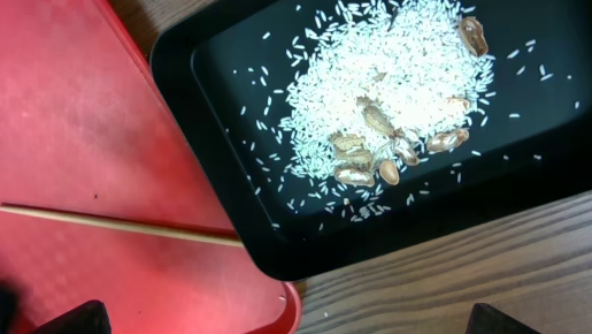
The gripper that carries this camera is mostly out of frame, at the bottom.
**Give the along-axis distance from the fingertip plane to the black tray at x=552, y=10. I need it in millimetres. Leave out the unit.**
170

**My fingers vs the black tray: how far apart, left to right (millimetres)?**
right 155

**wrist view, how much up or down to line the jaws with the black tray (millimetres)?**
up 73

